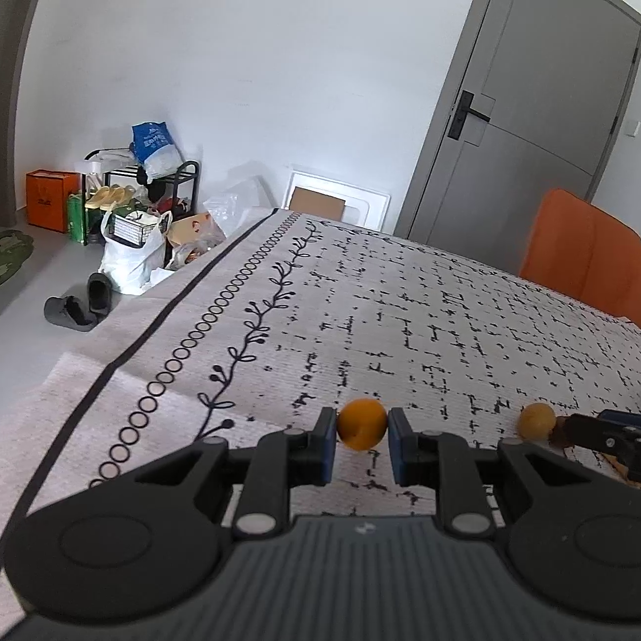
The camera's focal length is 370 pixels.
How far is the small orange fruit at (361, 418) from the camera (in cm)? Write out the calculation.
True span ≈ 2.1 cm
Opposite edges: (360, 398), (363, 450)
Span in pixels = √((363 - 360)² + (450 - 398)²) = 52 px
Distance from the camera = focal length · true span / span in pixels = 370 · 2.1 / 52 = 14.9 cm
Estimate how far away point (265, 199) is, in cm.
147.3
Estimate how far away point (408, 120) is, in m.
1.405
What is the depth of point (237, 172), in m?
1.559
